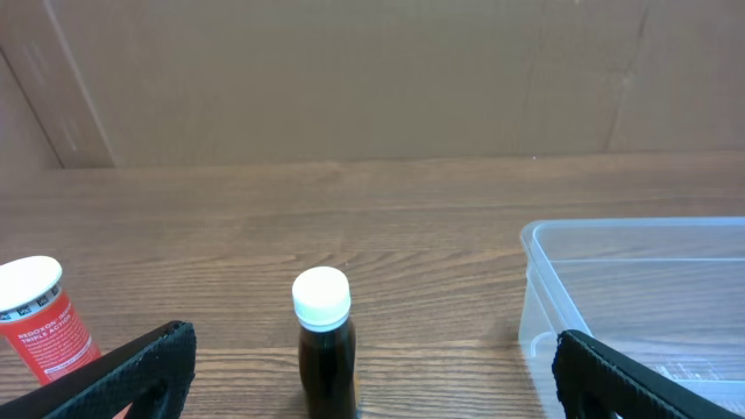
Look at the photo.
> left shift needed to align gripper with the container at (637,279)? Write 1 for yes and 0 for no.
0
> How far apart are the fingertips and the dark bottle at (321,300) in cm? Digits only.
9.6
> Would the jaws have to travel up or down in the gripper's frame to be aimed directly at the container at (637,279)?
down
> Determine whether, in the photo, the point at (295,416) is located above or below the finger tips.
below
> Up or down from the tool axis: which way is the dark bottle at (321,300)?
down
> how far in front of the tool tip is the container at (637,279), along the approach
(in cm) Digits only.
15.5
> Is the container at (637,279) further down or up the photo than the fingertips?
up
